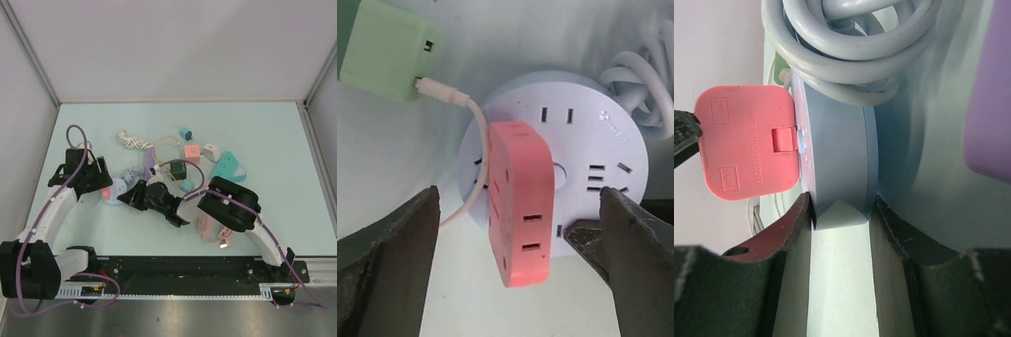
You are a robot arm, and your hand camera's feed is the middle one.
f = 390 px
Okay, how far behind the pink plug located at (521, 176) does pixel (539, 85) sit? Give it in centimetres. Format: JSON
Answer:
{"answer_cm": 3.0}
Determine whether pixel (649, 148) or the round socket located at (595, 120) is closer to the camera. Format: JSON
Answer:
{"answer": "round socket located at (595, 120)"}
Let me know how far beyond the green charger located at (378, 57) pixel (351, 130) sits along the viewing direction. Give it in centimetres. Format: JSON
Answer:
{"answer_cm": 3.7}
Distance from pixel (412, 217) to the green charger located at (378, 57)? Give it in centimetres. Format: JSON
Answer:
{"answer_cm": 8.8}
